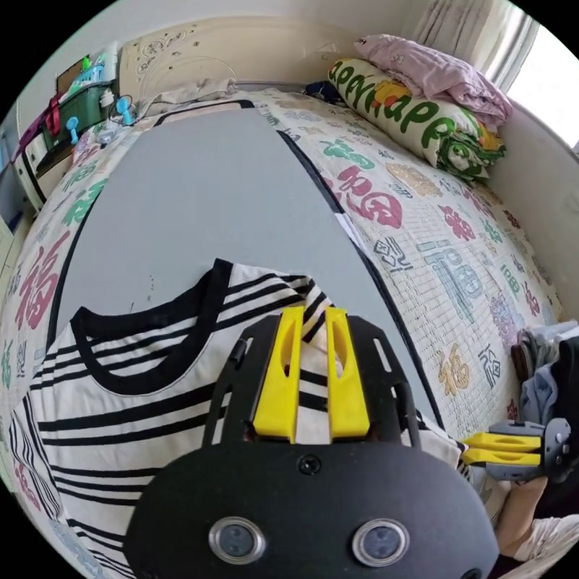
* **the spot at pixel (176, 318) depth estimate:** 9 in
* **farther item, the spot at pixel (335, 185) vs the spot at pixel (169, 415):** the spot at pixel (335, 185)
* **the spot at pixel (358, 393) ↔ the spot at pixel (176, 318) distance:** 9 in
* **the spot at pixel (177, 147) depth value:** 18 in
